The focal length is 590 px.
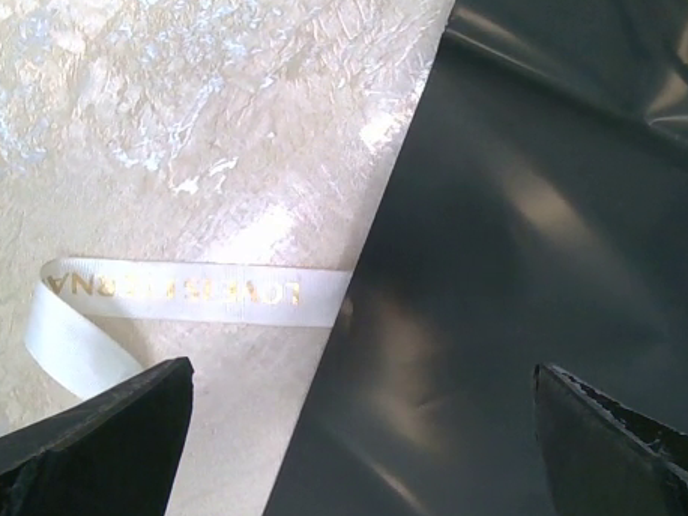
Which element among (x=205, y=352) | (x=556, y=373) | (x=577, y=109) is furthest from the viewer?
(x=205, y=352)

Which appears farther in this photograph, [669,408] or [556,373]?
[669,408]

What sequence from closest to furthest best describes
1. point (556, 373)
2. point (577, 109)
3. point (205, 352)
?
point (556, 373) < point (577, 109) < point (205, 352)

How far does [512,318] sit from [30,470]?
198 millimetres

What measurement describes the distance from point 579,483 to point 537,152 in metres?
0.159

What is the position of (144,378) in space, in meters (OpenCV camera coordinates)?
(-0.043, 0.026, 0.129)

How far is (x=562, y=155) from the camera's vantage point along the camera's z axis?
0.236 metres

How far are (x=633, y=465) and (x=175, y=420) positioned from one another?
3.88 inches

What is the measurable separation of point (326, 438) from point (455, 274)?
9.1 centimetres

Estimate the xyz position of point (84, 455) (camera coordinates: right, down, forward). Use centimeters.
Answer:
(-4.2, 3.2, 9.7)

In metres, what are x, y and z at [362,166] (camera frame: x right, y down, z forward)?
(0.008, -0.038, 0.246)

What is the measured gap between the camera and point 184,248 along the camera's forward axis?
0.837 ft

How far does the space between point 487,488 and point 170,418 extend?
6.65 inches

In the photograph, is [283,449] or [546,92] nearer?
[546,92]

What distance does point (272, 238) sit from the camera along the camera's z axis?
9.92 inches

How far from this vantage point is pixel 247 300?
25.5 centimetres

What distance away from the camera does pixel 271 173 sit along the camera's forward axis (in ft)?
0.818

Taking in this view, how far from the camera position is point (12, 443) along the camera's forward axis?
9.4 cm

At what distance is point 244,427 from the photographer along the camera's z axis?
0.260 meters

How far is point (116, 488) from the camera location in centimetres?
10.8

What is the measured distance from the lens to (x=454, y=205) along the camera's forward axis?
0.242m

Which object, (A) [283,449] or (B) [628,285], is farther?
(A) [283,449]

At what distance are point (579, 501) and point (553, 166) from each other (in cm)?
16.0
